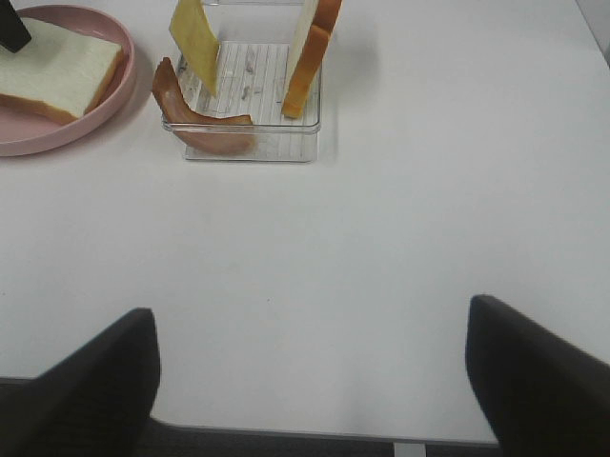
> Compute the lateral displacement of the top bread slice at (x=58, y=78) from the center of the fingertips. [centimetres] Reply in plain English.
Relative to the jaws, the side-to-side position of the top bread slice at (x=58, y=78) is 22.7 centimetres to the left.
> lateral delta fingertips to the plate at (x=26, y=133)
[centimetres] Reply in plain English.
I need to move sideways to line up with the plate at (x=26, y=133), and the move is 25.1 centimetres to the left.
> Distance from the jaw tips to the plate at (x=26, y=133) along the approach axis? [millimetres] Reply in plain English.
Projected onto the approach axis, the distance from the fingertips to the plate at (x=26, y=133) comes to 346 millimetres.
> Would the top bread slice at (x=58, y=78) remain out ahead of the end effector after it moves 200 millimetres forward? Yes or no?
yes
